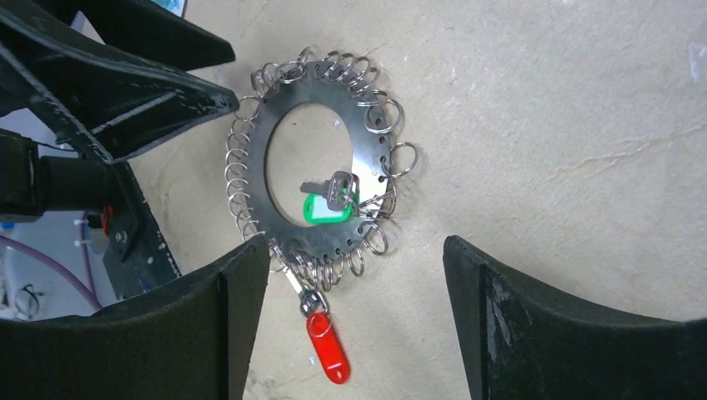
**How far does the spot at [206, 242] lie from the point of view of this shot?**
about 33.1 centimetres

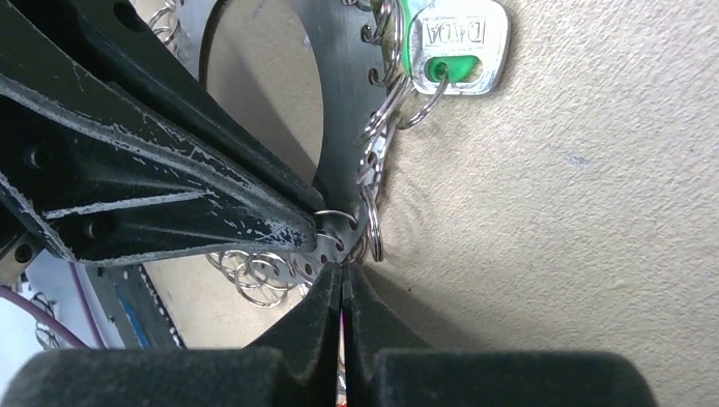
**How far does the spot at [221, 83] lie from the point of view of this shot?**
about 19.1 centimetres

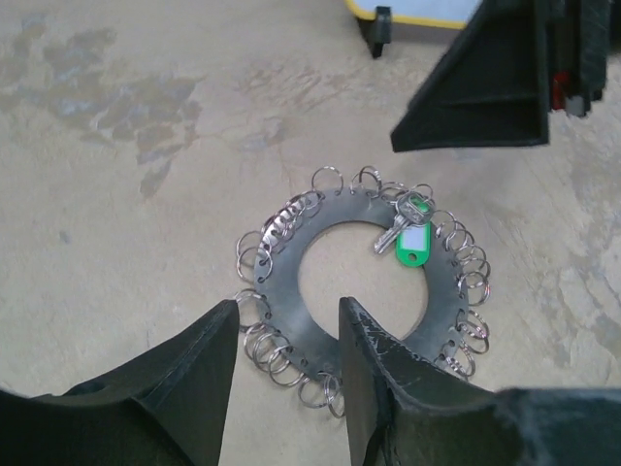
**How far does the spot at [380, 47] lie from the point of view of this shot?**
about 37.3 centimetres

